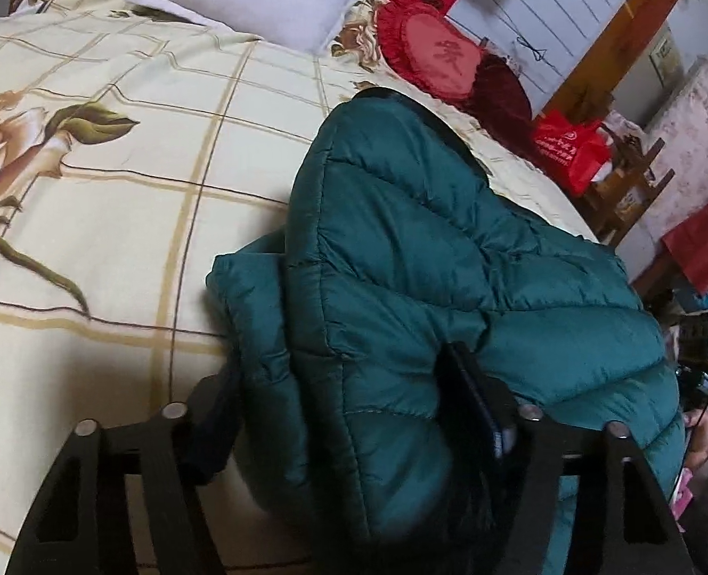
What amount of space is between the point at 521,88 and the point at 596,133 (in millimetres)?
414

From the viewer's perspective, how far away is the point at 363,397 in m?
0.09

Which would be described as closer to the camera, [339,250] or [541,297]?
[339,250]

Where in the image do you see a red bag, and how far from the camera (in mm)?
(568, 149), 1070 mm

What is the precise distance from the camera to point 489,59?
2.953 ft

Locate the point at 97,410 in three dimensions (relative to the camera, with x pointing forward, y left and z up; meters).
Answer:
(0.089, 0.095, -0.048)

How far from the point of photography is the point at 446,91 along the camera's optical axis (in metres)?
0.86

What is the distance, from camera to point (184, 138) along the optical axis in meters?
0.19

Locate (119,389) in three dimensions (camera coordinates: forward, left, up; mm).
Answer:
(99, 90, -41)

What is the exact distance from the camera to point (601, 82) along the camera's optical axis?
0.99 meters

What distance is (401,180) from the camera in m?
0.14

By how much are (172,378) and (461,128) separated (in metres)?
0.68

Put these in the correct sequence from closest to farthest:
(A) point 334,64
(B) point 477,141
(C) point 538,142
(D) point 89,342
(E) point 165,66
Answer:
(D) point 89,342
(E) point 165,66
(A) point 334,64
(B) point 477,141
(C) point 538,142

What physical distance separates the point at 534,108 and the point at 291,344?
155.9 centimetres

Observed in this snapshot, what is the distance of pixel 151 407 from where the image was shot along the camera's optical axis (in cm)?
10.3

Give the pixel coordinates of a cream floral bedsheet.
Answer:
(105,171)

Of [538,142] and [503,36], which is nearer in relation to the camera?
[503,36]

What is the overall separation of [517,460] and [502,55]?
1.37 meters

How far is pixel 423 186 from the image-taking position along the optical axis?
0.465ft
